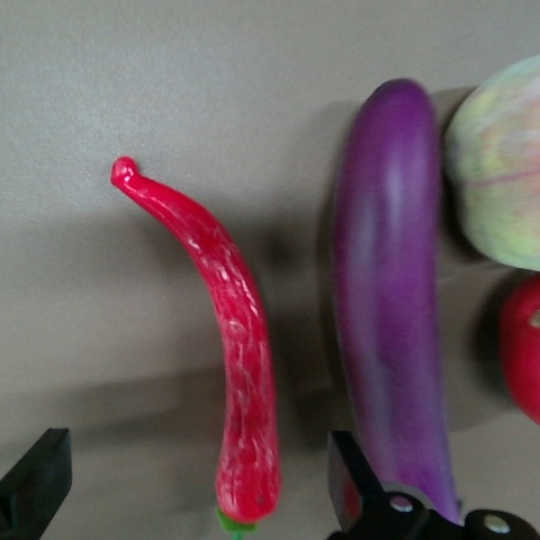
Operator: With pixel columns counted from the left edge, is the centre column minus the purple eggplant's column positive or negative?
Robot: negative
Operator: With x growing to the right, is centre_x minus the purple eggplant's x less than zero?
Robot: yes
